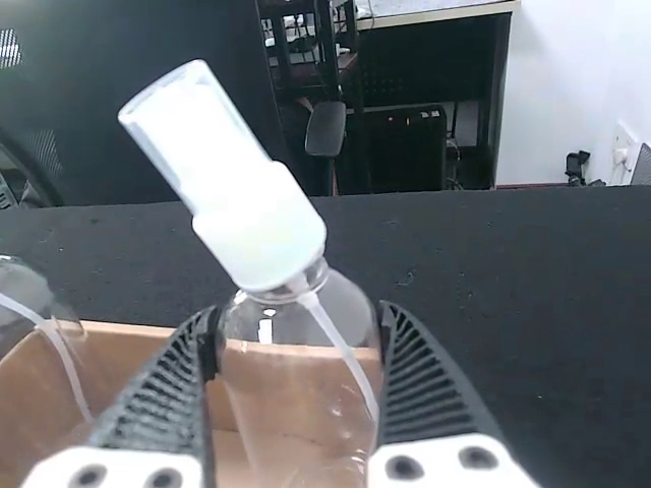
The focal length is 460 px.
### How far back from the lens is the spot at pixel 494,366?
0.217 meters

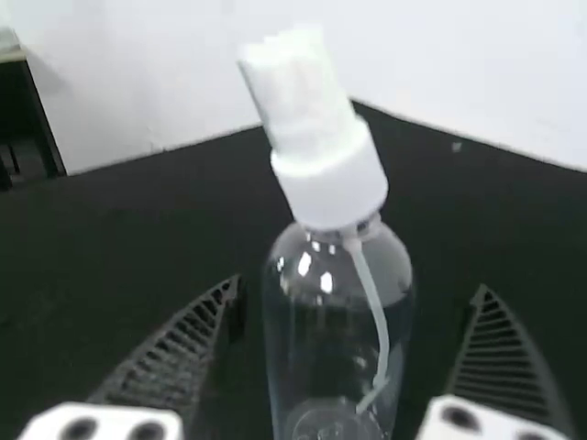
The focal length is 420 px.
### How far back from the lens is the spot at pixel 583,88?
0.333 meters

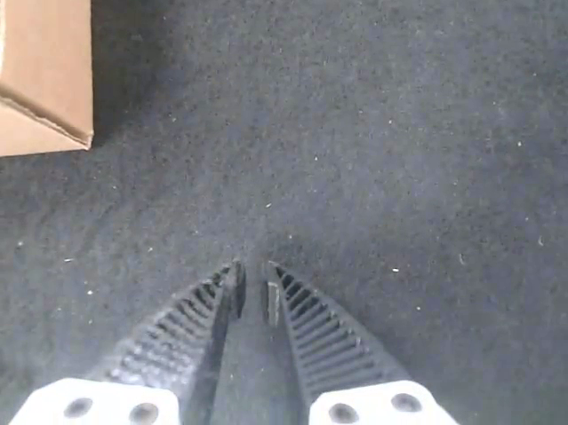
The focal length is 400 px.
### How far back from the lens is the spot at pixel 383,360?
0.089 meters

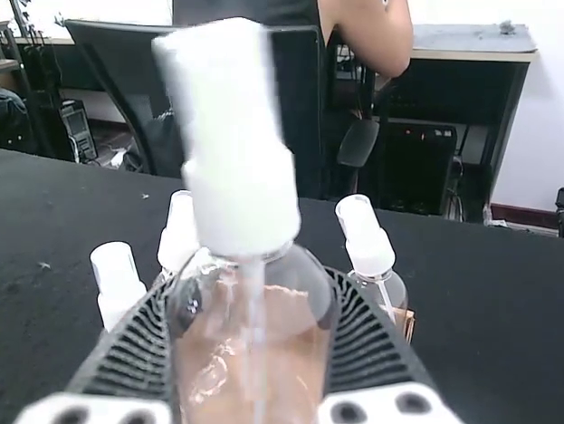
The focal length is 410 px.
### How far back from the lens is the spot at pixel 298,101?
0.782 meters

